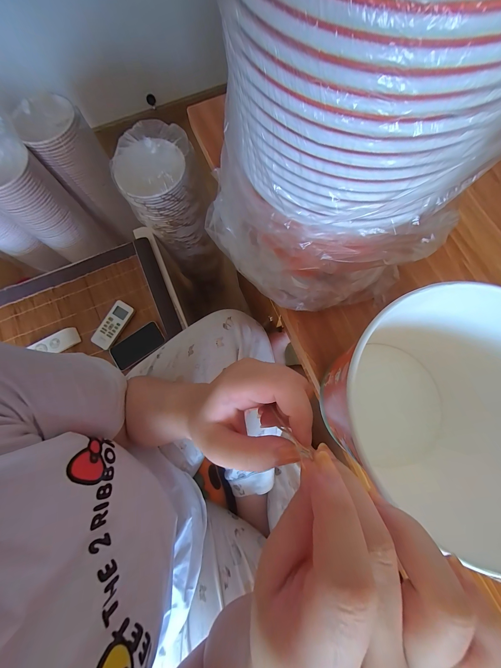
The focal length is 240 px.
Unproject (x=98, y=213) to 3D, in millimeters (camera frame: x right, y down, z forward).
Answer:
(-522, -414, 825)

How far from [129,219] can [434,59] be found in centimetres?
98.9

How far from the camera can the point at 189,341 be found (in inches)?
16.33

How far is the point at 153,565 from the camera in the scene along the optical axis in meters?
0.264

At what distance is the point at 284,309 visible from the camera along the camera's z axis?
0.961 feet

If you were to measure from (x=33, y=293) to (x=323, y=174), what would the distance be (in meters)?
0.841

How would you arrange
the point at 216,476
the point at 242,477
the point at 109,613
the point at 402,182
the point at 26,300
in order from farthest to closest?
the point at 26,300 > the point at 216,476 > the point at 242,477 > the point at 109,613 > the point at 402,182

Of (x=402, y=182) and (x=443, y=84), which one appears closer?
(x=443, y=84)

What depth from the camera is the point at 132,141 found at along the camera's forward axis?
21.95 inches

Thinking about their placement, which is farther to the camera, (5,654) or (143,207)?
(143,207)

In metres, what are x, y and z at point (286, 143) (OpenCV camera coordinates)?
(0.020, -0.103, 0.130)

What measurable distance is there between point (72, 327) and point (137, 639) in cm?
64.6

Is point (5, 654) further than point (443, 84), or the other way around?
point (5, 654)

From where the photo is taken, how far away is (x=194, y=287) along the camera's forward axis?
3.390 ft

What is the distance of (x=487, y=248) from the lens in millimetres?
305

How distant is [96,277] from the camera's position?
68.1 centimetres

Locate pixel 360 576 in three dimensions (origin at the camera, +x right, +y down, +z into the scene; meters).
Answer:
(0.037, 0.082, 0.081)

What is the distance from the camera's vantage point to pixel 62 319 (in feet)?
2.151

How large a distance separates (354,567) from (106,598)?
261mm

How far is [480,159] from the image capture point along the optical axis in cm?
13.2

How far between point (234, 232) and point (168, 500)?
0.370 m

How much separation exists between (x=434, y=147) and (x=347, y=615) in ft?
0.631

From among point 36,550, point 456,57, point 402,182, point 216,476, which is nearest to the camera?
point 456,57
